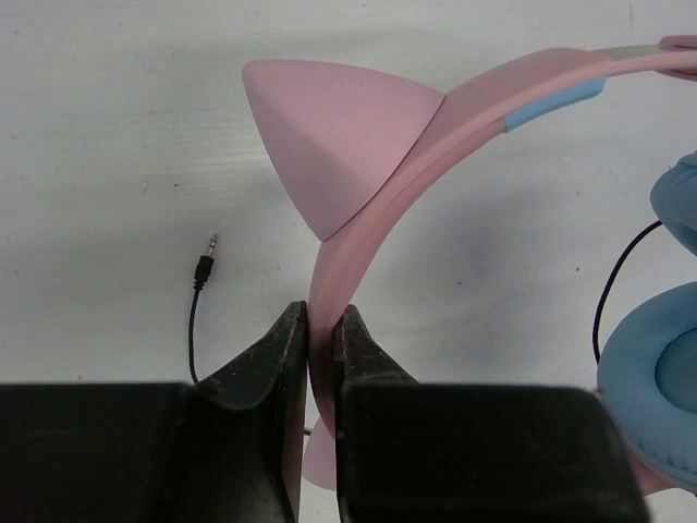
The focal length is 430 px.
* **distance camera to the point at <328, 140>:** 103 mm
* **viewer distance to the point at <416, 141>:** 102 mm
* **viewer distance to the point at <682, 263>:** 334 mm
